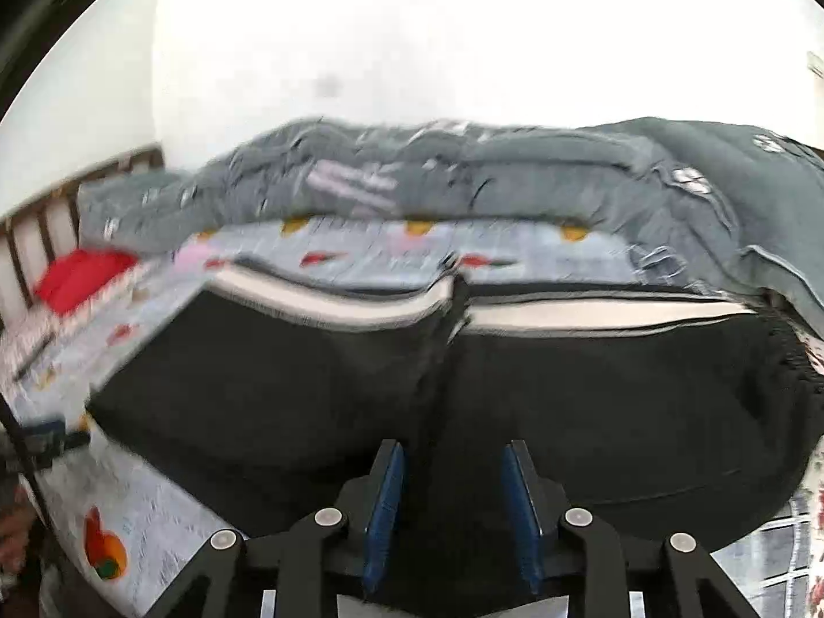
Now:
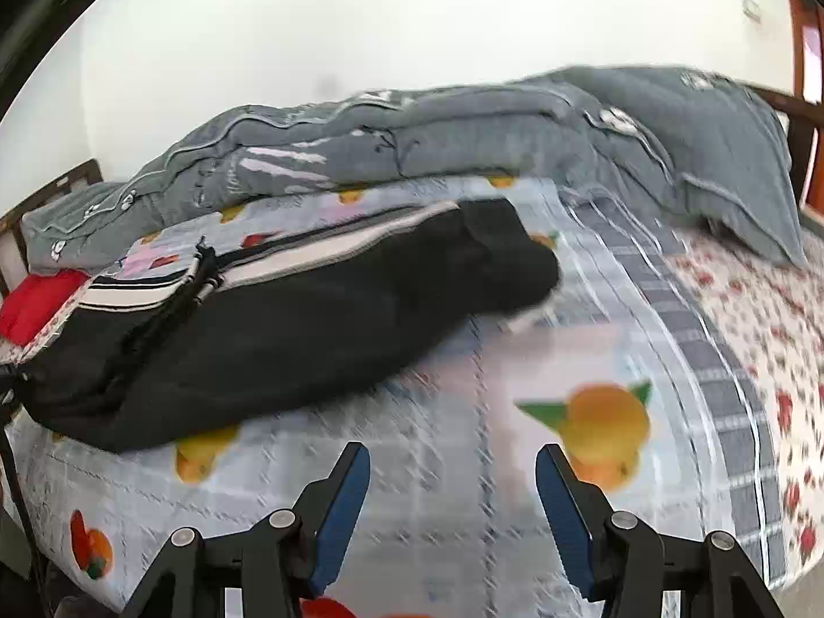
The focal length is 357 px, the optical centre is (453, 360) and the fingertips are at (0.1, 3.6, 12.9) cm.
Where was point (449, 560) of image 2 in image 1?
out of view
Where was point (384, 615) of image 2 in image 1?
out of view
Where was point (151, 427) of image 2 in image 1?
[187, 442]
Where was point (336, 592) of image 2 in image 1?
out of view
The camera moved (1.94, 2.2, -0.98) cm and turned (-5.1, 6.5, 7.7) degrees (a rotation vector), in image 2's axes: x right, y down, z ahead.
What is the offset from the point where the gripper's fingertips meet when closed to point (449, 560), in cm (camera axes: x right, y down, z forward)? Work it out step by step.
Same point in image 1: out of view, so can't triangulate
Estimated depth ≈ 15.1 cm
Right of the camera ≈ -0.2 cm
Down from the camera ≈ 9.5 cm
From the fingertips = (right, down, depth) - fingertips = (-0.2, 9.5, 15.1) - (0.1, 3.6, 12.9) = (-0.3, 5.9, 2.2) cm
If I closed now, would that point be between the fingertips? no
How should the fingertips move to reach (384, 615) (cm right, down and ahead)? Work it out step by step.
Same point in image 1: out of view, so can't triangulate
Estimated depth ≈ 13.6 cm
Right of the camera ≈ -3.3 cm
Down from the camera ≈ 12.2 cm
From the fingertips = (right, down, depth) - fingertips = (-3.3, 12.2, 13.6) - (0.1, 3.6, 12.9) = (-3.4, 8.6, 0.7) cm
If I closed now, would that point be between the fingertips? no
